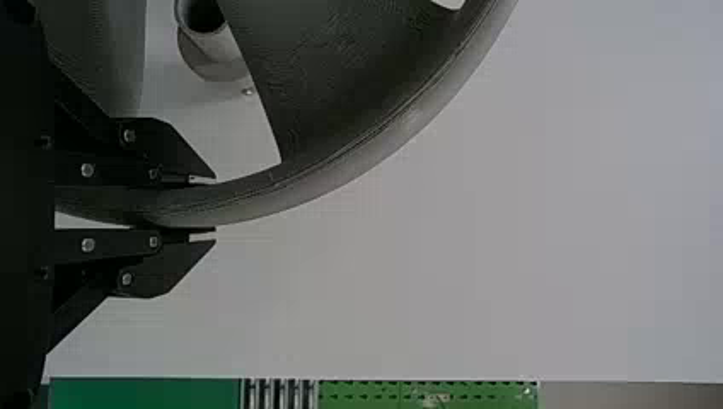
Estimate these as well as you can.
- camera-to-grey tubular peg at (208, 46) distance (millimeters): 239
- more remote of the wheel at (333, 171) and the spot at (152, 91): spot at (152, 91)
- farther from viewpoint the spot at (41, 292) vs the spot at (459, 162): spot at (459, 162)
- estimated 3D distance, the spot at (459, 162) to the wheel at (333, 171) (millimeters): 263
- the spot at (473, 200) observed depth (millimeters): 358
